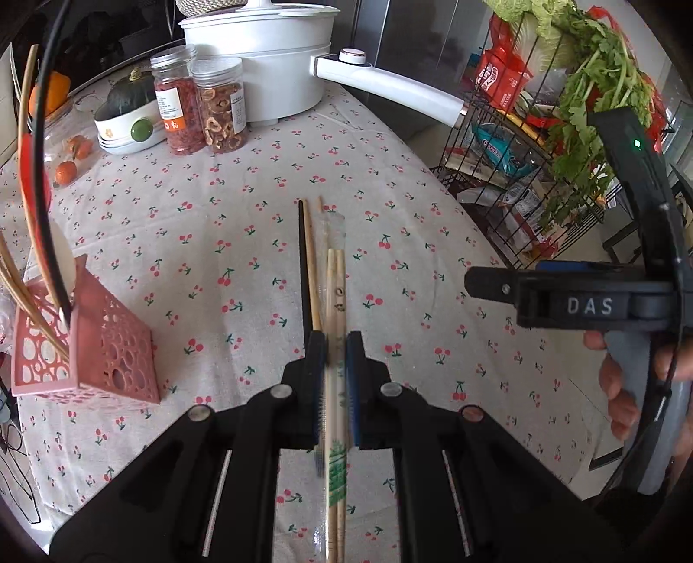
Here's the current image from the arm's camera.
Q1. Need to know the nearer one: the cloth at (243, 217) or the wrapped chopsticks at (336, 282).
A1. the wrapped chopsticks

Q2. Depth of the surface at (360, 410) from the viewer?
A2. 7.3 cm

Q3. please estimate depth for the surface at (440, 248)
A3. 25.5 cm

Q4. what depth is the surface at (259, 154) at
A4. 29.8 cm

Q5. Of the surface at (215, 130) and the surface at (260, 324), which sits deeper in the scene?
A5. the surface at (215, 130)

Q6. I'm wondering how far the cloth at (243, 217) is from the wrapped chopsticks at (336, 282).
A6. 15.8 cm

